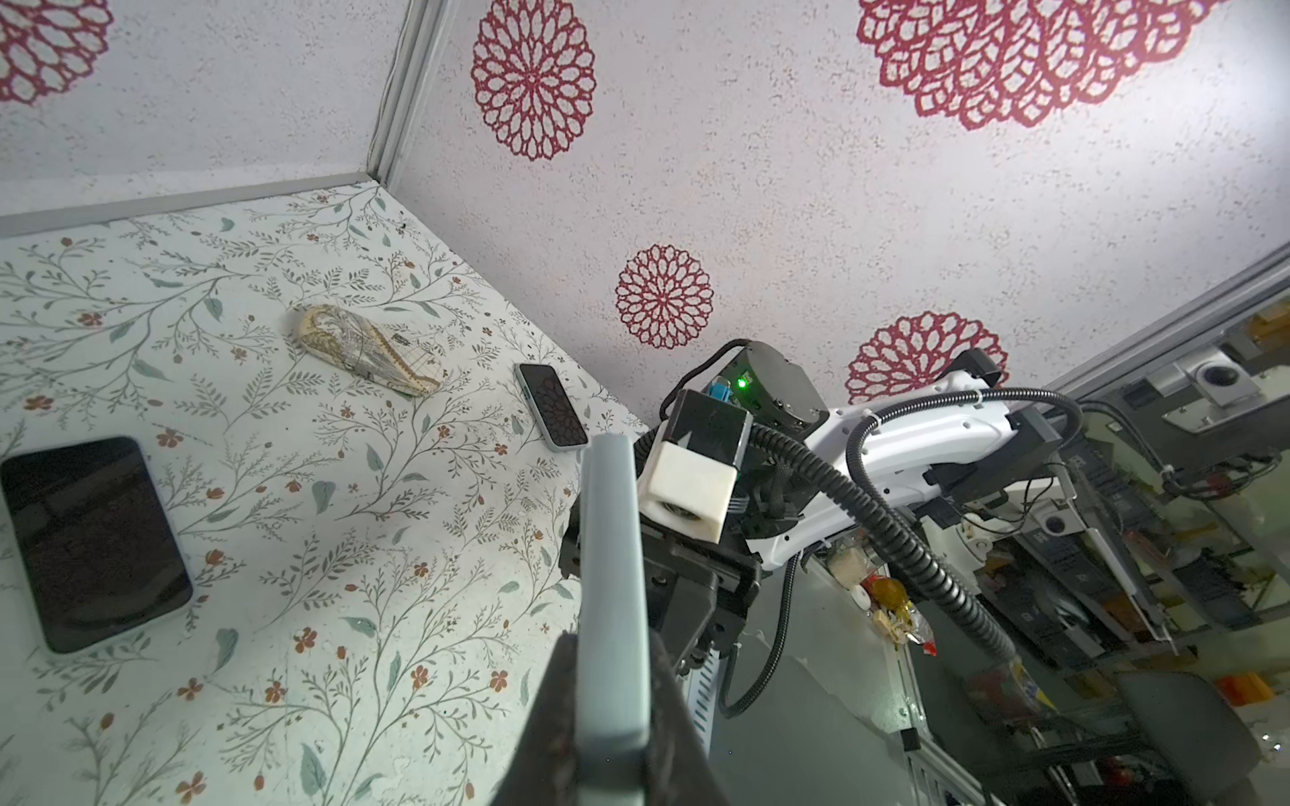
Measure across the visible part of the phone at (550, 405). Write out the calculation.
Actual size ~ 14.3 cm
Opposite edges: (530, 364), (572, 450)
Size in pixels = sqrt((572 - 530)**2 + (450 - 364)**2) = 96 px
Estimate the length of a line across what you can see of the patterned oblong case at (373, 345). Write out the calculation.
Actual size ~ 5.8 cm
Opposite edges: (360, 376), (381, 328)
Size in pixels = sqrt((381 - 360)**2 + (376 - 328)**2) = 52 px
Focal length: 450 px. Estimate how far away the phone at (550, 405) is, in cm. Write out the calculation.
Depth = focal length * actual size / size in pixels = 450 * 14.3 / 96 = 67.0 cm
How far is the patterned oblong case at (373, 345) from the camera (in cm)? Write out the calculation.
Depth = focal length * actual size / size in pixels = 450 * 5.8 / 52 = 50.2 cm
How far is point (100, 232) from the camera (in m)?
0.447
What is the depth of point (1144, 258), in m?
0.560
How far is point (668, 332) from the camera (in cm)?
79.8
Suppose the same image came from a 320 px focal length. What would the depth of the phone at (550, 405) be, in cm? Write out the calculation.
Depth = focal length * actual size / size in pixels = 320 * 14.3 / 96 = 47.7 cm
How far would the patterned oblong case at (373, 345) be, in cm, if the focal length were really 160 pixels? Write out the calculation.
Depth = focal length * actual size / size in pixels = 160 * 5.8 / 52 = 17.8 cm
